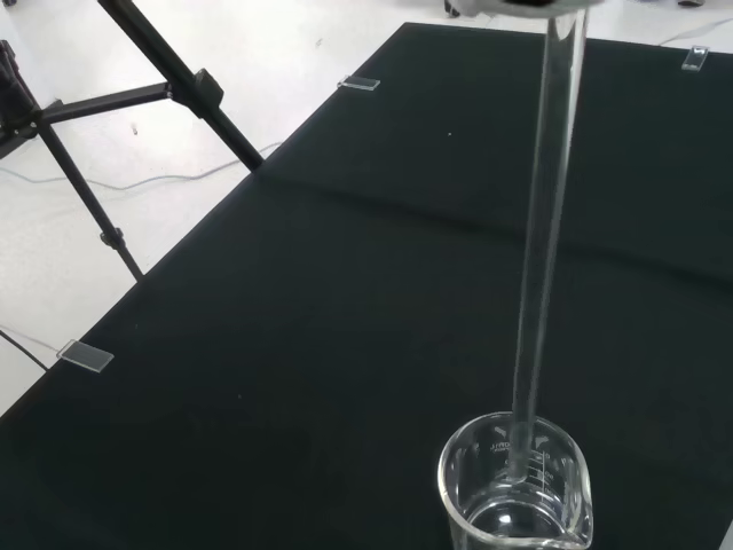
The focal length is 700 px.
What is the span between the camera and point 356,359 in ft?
1.644

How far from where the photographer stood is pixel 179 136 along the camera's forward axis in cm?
210.4

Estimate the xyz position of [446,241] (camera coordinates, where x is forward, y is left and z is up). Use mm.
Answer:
(578, -63, 29)

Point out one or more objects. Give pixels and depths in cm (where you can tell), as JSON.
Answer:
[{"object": "black tripod", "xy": [115, 103], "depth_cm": 67.7}, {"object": "rod", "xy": [544, 264]}, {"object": "beaker", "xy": [515, 494]}]

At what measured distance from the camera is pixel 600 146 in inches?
25.26

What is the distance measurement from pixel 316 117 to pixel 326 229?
0.192 metres

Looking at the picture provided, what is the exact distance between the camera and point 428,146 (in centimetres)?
68.2

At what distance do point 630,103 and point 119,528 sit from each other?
57.6cm

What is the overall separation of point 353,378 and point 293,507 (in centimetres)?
9.9

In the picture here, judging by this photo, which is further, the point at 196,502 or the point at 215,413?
the point at 215,413

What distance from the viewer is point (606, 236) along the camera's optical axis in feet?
1.820

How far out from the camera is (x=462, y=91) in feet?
2.455

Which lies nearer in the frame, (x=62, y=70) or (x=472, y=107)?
(x=472, y=107)

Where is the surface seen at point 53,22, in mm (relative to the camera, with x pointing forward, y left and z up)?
(2860, 1282, 1028)

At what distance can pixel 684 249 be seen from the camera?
533mm

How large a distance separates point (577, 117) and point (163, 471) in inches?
19.33

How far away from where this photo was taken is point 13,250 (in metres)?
1.787

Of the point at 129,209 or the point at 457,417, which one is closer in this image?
the point at 457,417
